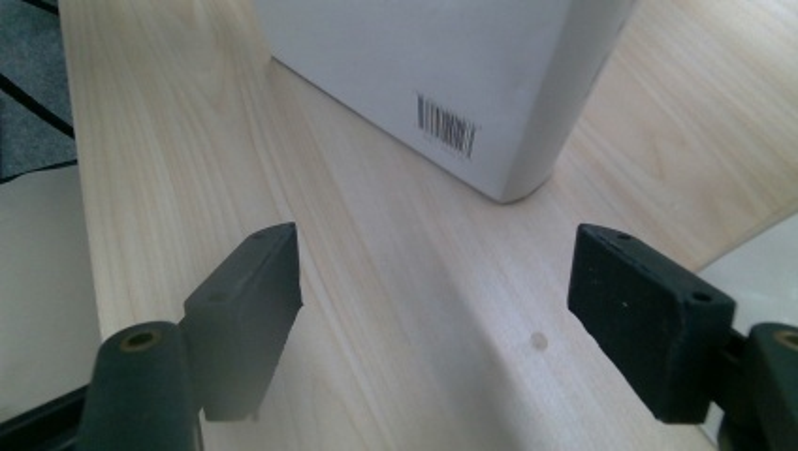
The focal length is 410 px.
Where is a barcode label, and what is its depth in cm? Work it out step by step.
Location: (441, 124)
Edge pixels: (417, 112), (474, 142)
Size in pixels = √((474 - 417)² + (142 - 112)²) = 64 px
Actual size ≈ 2.6 cm
Depth = focal length × actual size / size in pixels = 410 × 2.6 / 64 = 16.7 cm
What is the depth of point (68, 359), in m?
0.26
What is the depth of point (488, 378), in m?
0.14
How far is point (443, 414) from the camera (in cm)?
14.0
